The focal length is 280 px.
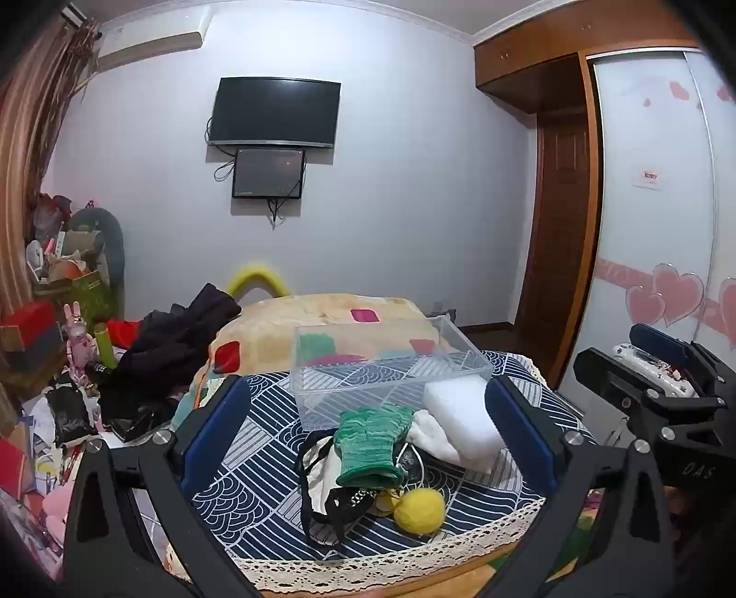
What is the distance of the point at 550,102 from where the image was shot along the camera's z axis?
1.456 metres

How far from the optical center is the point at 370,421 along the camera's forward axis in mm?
270

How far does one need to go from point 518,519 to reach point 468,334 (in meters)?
2.145

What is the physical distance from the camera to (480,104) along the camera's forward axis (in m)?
1.665

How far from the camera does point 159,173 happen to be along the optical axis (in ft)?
3.838

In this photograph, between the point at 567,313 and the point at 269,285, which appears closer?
the point at 269,285

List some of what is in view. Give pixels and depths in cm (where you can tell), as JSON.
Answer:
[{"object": "vacant clear box", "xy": [382, 364]}, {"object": "green glove", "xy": [370, 444], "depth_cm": 23.5}]

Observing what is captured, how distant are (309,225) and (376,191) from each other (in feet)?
1.491

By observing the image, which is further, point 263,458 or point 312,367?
point 312,367

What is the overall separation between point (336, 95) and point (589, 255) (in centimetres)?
158.7

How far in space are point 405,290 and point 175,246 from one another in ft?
4.910

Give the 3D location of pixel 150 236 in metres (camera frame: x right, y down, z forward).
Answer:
(-1.272, -0.356, 1.256)

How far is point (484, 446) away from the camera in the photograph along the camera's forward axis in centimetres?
21.8

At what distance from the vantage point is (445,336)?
0.462 meters

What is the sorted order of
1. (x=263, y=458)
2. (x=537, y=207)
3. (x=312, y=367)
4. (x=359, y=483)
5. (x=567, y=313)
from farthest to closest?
(x=537, y=207) > (x=567, y=313) > (x=312, y=367) > (x=263, y=458) > (x=359, y=483)

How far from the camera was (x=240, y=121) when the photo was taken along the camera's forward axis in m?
1.199

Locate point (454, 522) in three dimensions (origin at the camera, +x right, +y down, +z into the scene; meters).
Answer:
(0.084, 0.221, 0.203)

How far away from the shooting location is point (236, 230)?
56.91 inches
